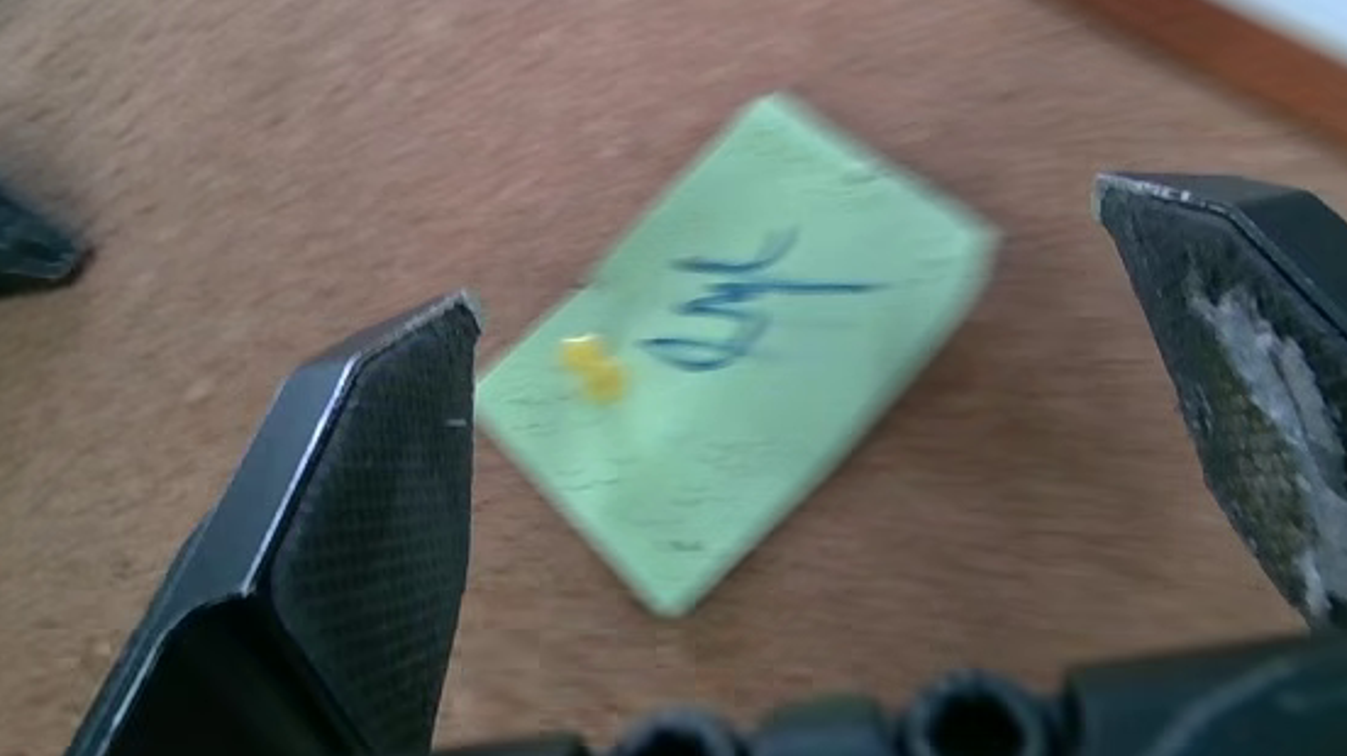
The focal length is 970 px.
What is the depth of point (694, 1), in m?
0.201
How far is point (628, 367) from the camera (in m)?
0.161
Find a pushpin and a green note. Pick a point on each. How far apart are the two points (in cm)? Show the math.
Pushpin: at (584, 354), depth: about 16.2 cm
Green note: at (796, 276), depth: about 16.4 cm
Difference in the image plane: about 3.8 cm
Depth difference = 16.4 - 16.2 = 0.2 cm
Distance = sqrt(difference in the image plane^2 + depth difference^2) = sqrt(3.8^2 + 0.2^2) = 3.8 cm
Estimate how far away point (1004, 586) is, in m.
0.136
